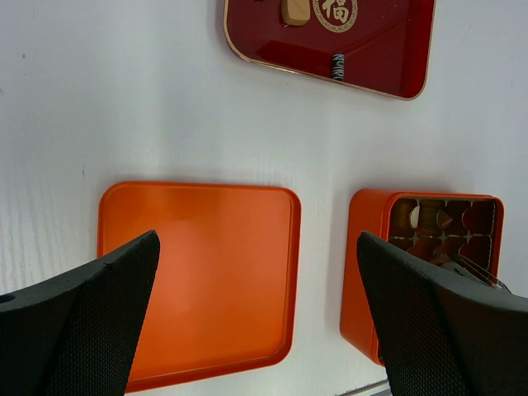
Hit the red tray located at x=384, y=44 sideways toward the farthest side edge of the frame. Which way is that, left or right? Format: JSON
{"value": "left"}
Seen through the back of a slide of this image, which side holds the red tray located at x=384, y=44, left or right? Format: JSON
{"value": "left"}
